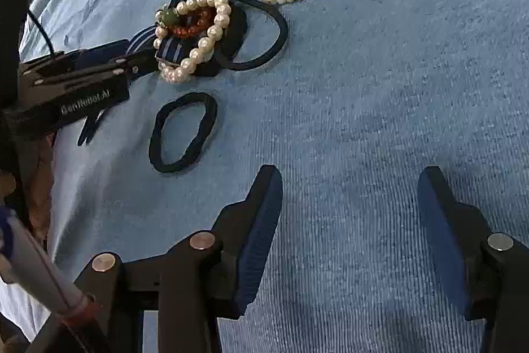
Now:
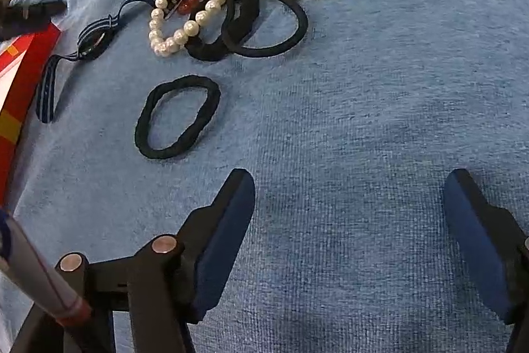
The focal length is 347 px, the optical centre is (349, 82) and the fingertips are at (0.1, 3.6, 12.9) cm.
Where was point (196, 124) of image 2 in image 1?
[199, 136]
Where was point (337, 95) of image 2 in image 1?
[316, 92]
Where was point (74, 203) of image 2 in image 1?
[104, 221]
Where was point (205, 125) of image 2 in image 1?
[207, 136]
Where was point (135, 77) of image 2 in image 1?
[143, 98]
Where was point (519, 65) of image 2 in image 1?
[484, 41]
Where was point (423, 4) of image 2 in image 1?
out of view
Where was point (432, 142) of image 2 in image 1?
[404, 127]
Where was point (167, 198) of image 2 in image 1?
[182, 205]
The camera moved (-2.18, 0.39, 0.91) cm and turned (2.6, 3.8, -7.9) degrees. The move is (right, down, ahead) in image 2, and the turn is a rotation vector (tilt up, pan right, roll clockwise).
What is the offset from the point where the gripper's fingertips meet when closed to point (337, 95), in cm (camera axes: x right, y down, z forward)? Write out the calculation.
Match in image 1: (316, 92)
Lens distortion: small
With the camera's turn undone = (316, 92) rotated by (-2.6, -3.8, 7.9) degrees = (290, 102)
Shift in x = 290 − 337 = -47 px
Pixels from centre = 290 − 349 = -59 px
Depth = (focal length × move right − pixels from centre × move ahead) ÷ shift = (347 × (-2.18) − (-59) × 0.91) ÷ (-47) = (-756.46 − (-53.69)) ÷ (-47) = -702.77 ÷ (-47) = 15.0 cm
Right of the camera = (x − centre x) × depth ÷ focal length = (337 − 349) × 15.0 ÷ 347 = -0.5 cm
Down from the camera = (y − centre y) × depth ÷ focal length = (95 − 82) × 15.0 ÷ 347 = 0.6 cm
From the fingertips = (right, down, depth) − fingertips = (-0.5, 0.6, 15.0) − (0.1, 3.6, 12.9) = (-0.6, -3.0, 2.1) cm
If I closed now, would that point be between the fingertips? no
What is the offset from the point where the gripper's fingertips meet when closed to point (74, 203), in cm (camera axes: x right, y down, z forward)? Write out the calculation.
Match in image 1: (104, 221)
Lens distortion: noticeable, but triangulation still works here
With the camera's turn undone = (104, 221) rotated by (-2.6, -3.8, 7.9) degrees = (43, 208)
Shift in x = 43 − 74 = -31 px
Pixels from centre = 43 − 349 = -306 px
Depth = (focal length × move right − pixels from centre × move ahead) ÷ shift = (347 × (-2.18) − (-306) × 0.91) ÷ (-31) = (-756.46 − (-278.46)) ÷ (-31) = -478 ÷ (-31) = 15.4 cm
Right of the camera ≈ -17.0 cm
Down from the camera ≈ 7.4 cm
From the fingertips = (right, down, depth) − fingertips = (-17.0, 7.4, 15.4) − (0.1, 3.6, 12.9) = (-17.1, 3.8, 2.5) cm
If I closed now, would that point be between the fingertips? no
